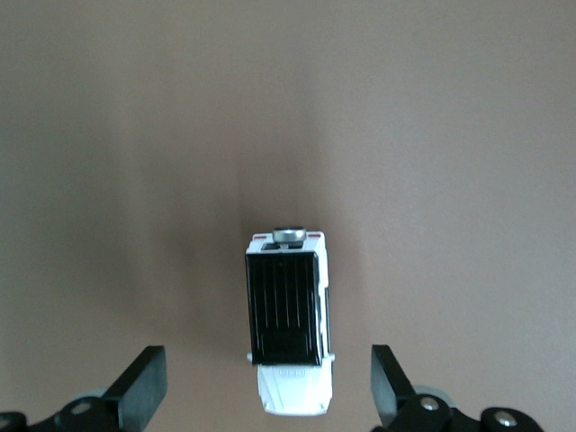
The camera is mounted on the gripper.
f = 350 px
**What distance along the pointing axis separates the jaws from the jeep at (286,305)? In metres, please. Just the number.**
0.039

**Gripper-to-jeep at (286,305) alignment offset, please. In metres, please. Just the number. Count right and down as positive.**
[0.008, -0.009]

